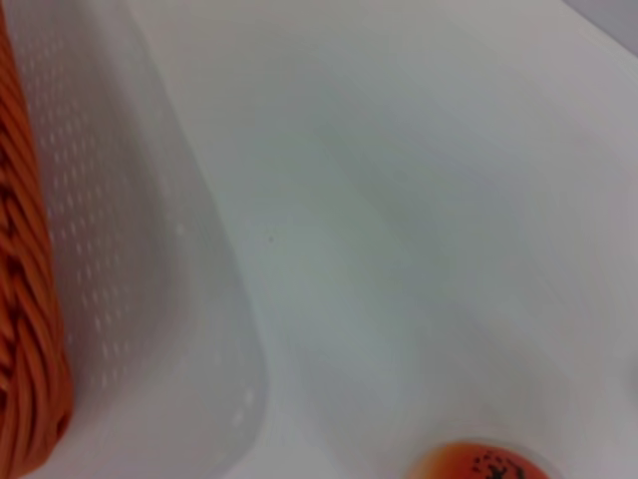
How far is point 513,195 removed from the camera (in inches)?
10.52

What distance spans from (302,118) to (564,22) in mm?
146

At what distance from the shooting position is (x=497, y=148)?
0.278 meters

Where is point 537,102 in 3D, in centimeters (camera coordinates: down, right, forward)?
(-6.6, 10.1, 29.0)

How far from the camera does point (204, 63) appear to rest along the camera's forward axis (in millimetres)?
300

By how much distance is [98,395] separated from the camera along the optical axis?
0.745ft

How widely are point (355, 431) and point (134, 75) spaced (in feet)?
0.650

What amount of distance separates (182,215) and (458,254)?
0.119 meters

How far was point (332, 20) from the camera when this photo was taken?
31.6 cm

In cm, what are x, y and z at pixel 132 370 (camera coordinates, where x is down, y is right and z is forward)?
(4.9, -7.4, 23.1)

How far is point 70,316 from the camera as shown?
0.240 metres

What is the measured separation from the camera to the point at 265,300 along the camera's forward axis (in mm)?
243

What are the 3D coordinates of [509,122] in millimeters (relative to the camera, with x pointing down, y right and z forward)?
(-56, 86, 285)

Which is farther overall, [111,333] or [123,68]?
[123,68]

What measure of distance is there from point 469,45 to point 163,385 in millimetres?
217

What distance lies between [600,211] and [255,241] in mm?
150

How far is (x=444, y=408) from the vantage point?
224 mm

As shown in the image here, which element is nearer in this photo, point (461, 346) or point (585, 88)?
point (461, 346)

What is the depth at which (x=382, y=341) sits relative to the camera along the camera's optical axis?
0.773ft

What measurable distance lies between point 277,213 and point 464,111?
0.103m

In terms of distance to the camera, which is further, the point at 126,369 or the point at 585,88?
the point at 585,88
